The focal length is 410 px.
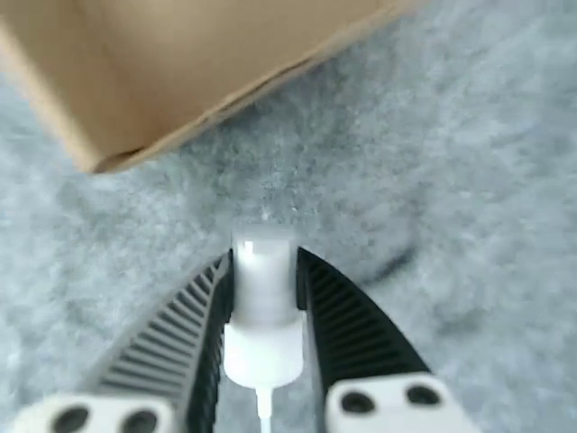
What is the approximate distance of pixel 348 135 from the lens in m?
0.147

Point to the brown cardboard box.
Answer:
[179,64]

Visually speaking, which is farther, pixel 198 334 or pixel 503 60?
pixel 503 60

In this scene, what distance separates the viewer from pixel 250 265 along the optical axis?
127 millimetres

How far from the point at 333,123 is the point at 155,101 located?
67 mm

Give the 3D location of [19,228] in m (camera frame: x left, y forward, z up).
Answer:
(0.105, 0.159, -0.003)

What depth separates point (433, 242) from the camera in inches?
6.06

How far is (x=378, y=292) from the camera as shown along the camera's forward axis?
0.522ft

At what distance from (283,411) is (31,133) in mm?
147

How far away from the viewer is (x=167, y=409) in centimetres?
7.2

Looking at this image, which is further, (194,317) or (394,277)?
(394,277)

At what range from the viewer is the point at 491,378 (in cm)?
16.5

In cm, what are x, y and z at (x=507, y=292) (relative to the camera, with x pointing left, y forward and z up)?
(-8.4, 15.7, -2.8)

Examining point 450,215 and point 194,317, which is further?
point 450,215

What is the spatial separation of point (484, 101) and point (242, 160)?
0.088m

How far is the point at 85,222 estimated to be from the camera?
15.9cm

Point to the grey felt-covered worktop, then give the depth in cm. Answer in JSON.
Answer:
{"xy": [451, 179], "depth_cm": 14.9}

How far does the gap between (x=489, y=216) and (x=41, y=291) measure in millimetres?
177

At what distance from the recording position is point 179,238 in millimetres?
159
